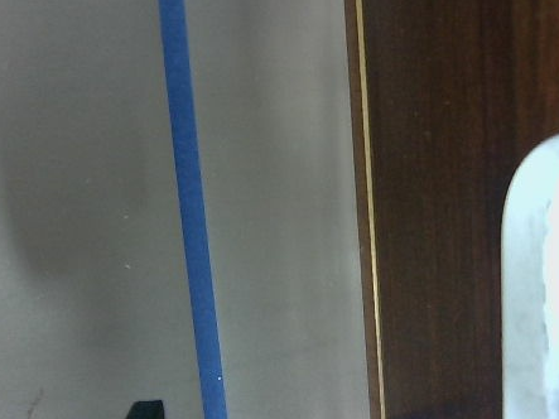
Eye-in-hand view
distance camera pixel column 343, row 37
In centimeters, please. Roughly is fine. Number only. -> 25
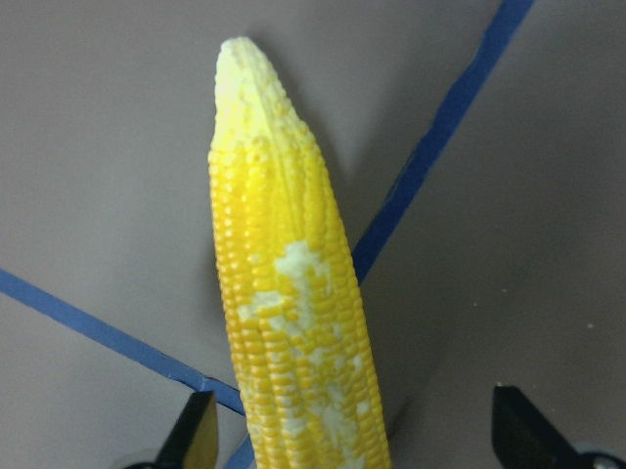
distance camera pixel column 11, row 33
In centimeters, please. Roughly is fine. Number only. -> 17
